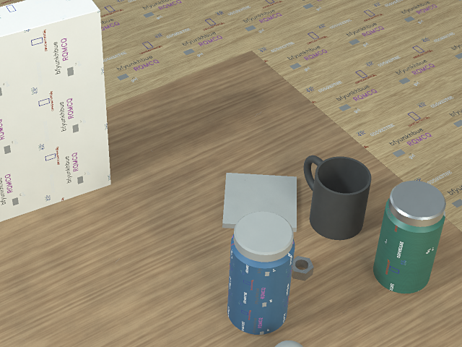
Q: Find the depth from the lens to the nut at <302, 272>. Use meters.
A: 1.21
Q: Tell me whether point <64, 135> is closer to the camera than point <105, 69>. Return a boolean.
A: true
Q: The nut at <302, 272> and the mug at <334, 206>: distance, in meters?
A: 0.09
